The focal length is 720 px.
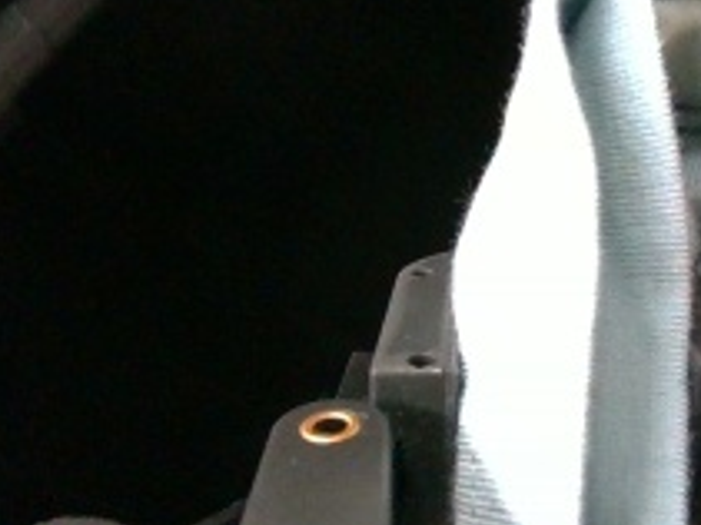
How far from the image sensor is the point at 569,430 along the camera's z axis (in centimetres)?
6.5

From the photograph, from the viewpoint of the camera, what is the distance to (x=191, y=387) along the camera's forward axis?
925mm

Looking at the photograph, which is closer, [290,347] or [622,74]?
[622,74]

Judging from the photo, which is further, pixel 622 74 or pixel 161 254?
pixel 161 254

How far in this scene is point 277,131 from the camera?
891 millimetres

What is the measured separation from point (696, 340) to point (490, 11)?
3.029ft

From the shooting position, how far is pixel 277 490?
0.065m

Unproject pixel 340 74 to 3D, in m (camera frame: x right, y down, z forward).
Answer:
(-0.008, -0.227, 0.896)

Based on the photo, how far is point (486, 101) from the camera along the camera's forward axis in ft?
3.095

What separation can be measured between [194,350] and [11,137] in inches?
11.91

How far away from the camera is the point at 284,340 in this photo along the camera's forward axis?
3.080ft

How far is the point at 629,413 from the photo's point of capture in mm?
70

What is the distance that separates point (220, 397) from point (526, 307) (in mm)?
895

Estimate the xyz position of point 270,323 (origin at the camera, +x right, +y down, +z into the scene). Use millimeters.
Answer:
(-95, 77, 932)

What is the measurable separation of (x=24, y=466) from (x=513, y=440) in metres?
0.940

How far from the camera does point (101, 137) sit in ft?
2.779

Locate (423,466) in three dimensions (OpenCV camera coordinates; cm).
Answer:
(0.8, 2.2, 7.6)

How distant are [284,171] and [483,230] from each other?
0.831m

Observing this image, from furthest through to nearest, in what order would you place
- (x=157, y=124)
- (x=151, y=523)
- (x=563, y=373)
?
1. (x=151, y=523)
2. (x=157, y=124)
3. (x=563, y=373)

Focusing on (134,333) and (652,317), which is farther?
(134,333)

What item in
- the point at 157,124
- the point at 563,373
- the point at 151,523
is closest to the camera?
the point at 563,373

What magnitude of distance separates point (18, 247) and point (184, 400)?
0.253m

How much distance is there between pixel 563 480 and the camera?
0.211 ft
